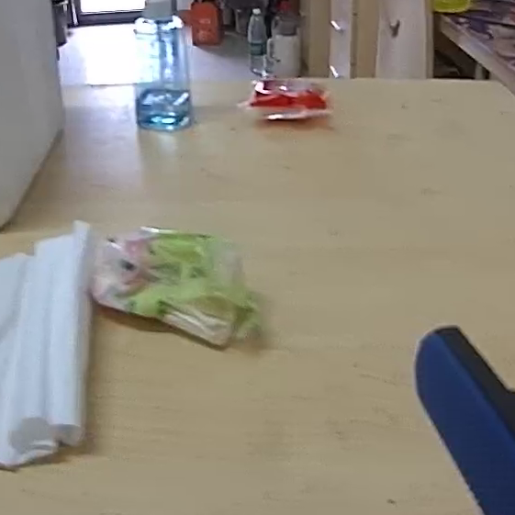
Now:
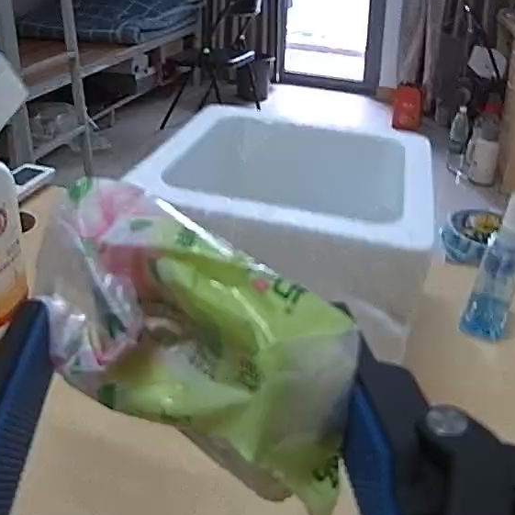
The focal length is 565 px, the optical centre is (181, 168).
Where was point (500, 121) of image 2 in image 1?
[297, 16]
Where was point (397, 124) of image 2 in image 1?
[198, 41]
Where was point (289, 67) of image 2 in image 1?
[87, 9]
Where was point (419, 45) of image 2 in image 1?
out of view
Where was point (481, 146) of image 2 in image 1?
[280, 42]
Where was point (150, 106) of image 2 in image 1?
out of view
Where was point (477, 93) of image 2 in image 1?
out of view
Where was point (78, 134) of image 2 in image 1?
out of view
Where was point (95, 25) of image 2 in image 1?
out of view
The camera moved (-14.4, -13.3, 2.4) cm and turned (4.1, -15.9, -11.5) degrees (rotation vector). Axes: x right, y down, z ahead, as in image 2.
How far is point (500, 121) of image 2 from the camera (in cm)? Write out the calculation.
In image 1: (297, 16)
Lens distortion: too large to triangulate
Depth by eye ≈ 248.5 cm
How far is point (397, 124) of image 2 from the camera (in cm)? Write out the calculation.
In image 1: (198, 41)
Lens distortion: too large to triangulate
Depth by eye ≈ 308.6 cm
